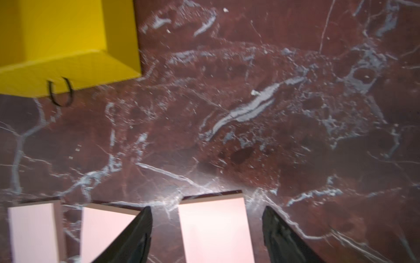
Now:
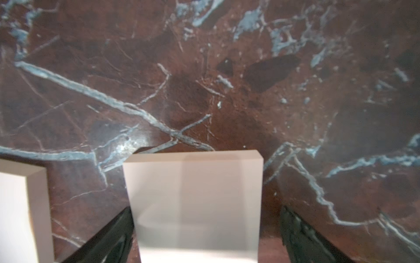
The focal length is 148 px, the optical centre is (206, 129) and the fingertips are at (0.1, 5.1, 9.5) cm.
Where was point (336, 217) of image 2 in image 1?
[303, 233]
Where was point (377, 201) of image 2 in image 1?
[325, 220]
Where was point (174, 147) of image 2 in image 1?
[202, 195]
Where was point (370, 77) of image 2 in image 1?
[290, 151]
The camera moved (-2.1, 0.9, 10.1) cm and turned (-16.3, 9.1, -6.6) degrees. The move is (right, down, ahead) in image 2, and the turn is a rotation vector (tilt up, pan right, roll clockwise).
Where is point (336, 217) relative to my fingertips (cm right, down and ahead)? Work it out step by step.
Match in image 1: (303, 233)
Lens distortion: small
Corrected for the turn = (303, 233) rotated by (16.3, -9.1, 6.6) degrees = (254, 181)
Disparity in x = 254 - 336 = -82 px
Pixels from centre = 254 - 206 = 48 px
Depth = (focal length · move right - pixels from centre · move ahead) / disparity = (148 · (-2.1) - 48 · 10.1) / (-82) = (-310.8 - 484.8) / (-82) = -795.6 / (-82) = 9.7 cm
Right of the camera ≈ 8.6 cm
Down from the camera ≈ 5.4 cm
Offset = (right, down, depth) - fingertips = (8.6, 5.4, 9.7) - (0.1, 5.1, 9.5) = (8.5, 0.3, 0.2) cm
Would closing now pinch that exact spot? no
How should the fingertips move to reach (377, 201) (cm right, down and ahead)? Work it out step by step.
Match in image 1: (325, 220)
Lens distortion: small
Corrected for the turn = (325, 220) rotated by (16.3, -9.1, 6.6) degrees = (273, 173)
Disparity in x = 273 - 377 = -104 px
Pixels from centre = 273 - 206 = 67 px
Depth = (focal length · move right - pixels from centre · move ahead) / disparity = (148 · (-2.1) - 67 · 10.1) / (-104) = (-310.8 - 676.7) / (-104) = -987.5 / (-104) = 9.5 cm
Right of the camera ≈ 11.0 cm
Down from the camera ≈ 4.3 cm
Offset = (right, down, depth) - fingertips = (11.0, 4.3, 9.5) - (0.1, 5.1, 9.5) = (10.9, -0.8, 0.0) cm
Would closing now pinch that exact spot? no
